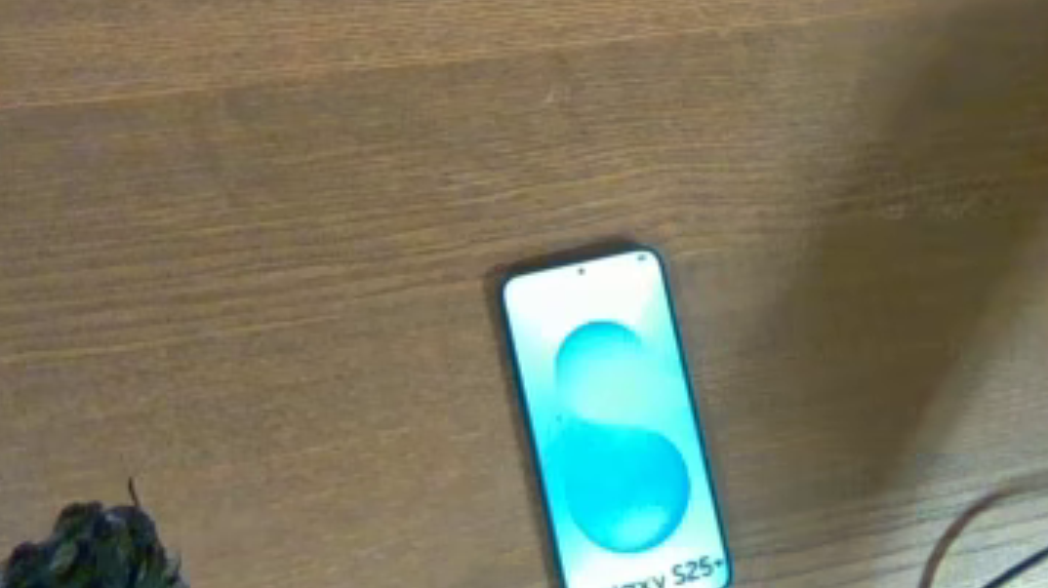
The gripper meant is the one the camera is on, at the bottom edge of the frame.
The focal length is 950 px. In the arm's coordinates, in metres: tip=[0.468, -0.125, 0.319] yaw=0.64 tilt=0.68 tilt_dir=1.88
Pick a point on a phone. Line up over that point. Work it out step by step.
Phone: pixel (624, 478)
Going straight down, the gripper lands at: (435, 444)
Error right in the image ≈ 0.082 m
Error up in the image ≈ -0.014 m
Image right, in the arm's axes = (cos(yaw), sin(yaw)) = (cos(0.64), sin(0.64)) = (0.802, 0.597)
Image up, in the arm's axes = (-sin(yaw), cos(yaw)) = (-0.597, 0.802)
Move = error right × image right + error up × image up = 0.082 × (0.802, 0.597) + (-0.014) × (-0.597, 0.802) = (0.074, 0.038) m
Target = tip + move = (0.468, -0.125) + (0.074, 0.038) = (0.542, -0.087) m
Distance to move = √(0.074² + 0.038²) = 0.083 m
Already lined up (within 0.02 m)? 0.083 ≥ 0.02, so no
